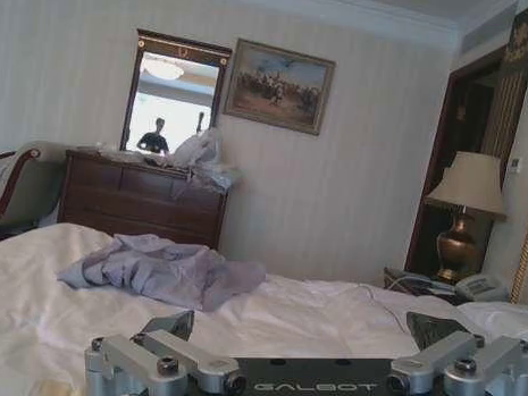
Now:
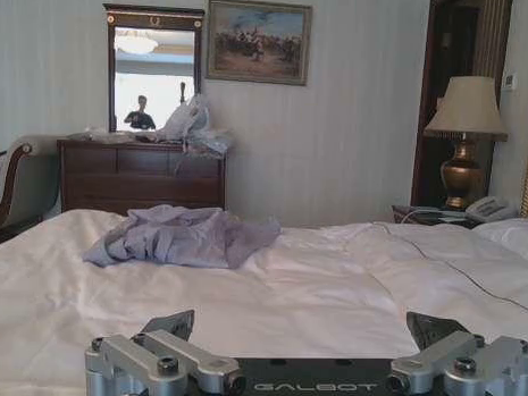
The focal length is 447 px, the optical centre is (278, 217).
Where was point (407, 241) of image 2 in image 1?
[387, 309]
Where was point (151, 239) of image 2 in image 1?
[130, 269]
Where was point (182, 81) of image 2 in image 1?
[201, 110]
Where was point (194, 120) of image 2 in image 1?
[203, 152]
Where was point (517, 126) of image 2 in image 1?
[517, 209]
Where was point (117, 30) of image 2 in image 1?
[146, 54]
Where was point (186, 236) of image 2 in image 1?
[166, 271]
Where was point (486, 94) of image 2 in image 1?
[490, 173]
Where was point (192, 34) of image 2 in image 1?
[216, 70]
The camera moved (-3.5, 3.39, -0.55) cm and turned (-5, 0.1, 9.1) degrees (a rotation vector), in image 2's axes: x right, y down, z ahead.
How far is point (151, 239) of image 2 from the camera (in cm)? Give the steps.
In image 1: (130, 269)
Lens distortion: small
With the camera's turn undone = (130, 269) rotated by (5, -0.1, -9.1) degrees = (137, 253)
Shift in x = 137 - 151 = -14 px
Pixels from centre = 137 - 278 = -141 px
Depth = (focal length * move right - pixels from centre * move ahead) / shift = (447 * (-3.5) - (-141) * (-0.55)) / (-14) = (-1564.5 - 77.55) / (-14) = -1642.05 / (-14) = 117.3 cm
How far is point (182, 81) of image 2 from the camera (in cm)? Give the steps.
In image 1: (201, 110)
Lens distortion: small
With the camera's turn undone = (201, 110) rotated by (5, -0.1, -9.1) degrees = (179, 82)
Shift in x = 179 - 182 = -3 px, too small to triangulate
Estimated depth: about 345.5 cm
